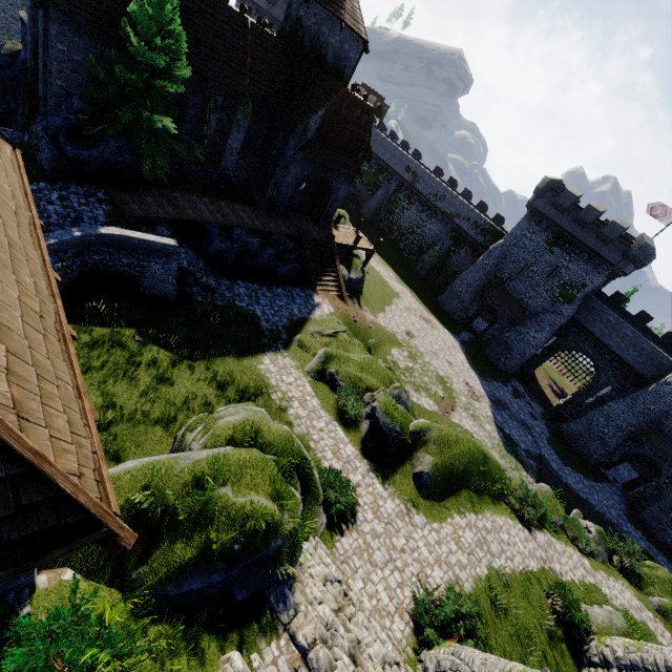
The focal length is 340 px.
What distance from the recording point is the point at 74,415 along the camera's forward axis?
11.4 ft

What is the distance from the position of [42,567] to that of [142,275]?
12.2 m

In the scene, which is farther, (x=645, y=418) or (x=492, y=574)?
(x=645, y=418)

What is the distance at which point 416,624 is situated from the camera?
10.9 m

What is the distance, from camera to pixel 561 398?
42.5 meters

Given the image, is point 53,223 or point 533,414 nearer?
point 53,223

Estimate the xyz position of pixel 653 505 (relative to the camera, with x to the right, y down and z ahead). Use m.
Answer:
(28.60, 15.27, 30.25)

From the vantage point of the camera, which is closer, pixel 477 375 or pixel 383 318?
pixel 383 318

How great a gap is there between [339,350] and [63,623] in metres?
15.3

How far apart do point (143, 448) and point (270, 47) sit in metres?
23.6

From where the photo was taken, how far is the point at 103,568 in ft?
20.3

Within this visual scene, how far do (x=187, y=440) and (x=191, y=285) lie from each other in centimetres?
1003

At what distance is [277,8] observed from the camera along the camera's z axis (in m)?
44.4

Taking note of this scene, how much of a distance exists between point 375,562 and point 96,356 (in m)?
12.6

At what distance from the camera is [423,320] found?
35.5 meters

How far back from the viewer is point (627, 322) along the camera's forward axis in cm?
3578

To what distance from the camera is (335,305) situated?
24797 mm

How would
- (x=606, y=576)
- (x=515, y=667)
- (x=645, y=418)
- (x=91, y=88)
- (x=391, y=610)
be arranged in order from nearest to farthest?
(x=515, y=667) < (x=391, y=610) < (x=91, y=88) < (x=606, y=576) < (x=645, y=418)

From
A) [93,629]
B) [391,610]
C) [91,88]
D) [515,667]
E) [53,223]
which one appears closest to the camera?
[93,629]

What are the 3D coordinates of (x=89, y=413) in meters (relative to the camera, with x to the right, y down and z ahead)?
(-2.72, 0.85, 3.71)

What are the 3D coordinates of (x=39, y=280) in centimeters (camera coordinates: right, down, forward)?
(-380, -71, 430)

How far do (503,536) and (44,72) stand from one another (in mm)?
30596

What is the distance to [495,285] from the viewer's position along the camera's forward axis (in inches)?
1500
